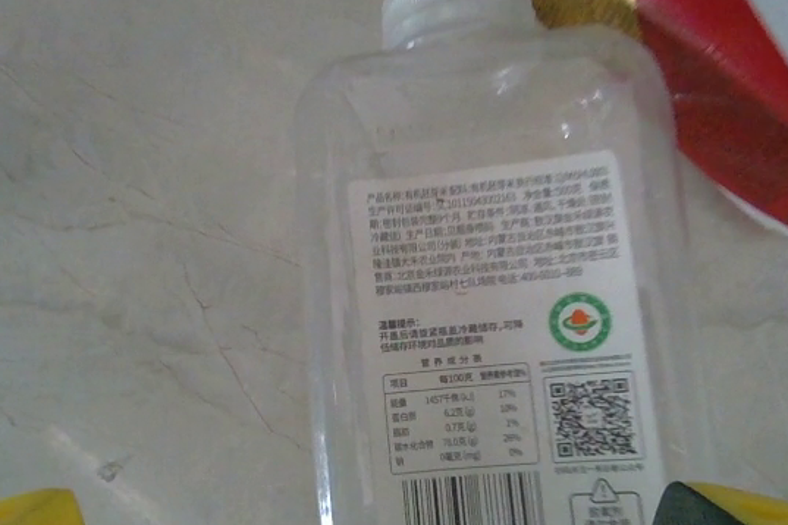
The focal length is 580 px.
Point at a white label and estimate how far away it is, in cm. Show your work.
Location: (511, 426)
Edges: (364, 381), (645, 348)
Size in the image = sqrt((645 - 364)^2 + (381 - 348)^2) = 283 px
Actual size: about 5.9 cm
Depth = focal length * actual size / size in the image = 580 * 5.9 / 283 = 12.1 cm
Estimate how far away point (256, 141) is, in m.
0.187
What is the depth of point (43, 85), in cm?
19.9
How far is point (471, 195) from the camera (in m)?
0.128
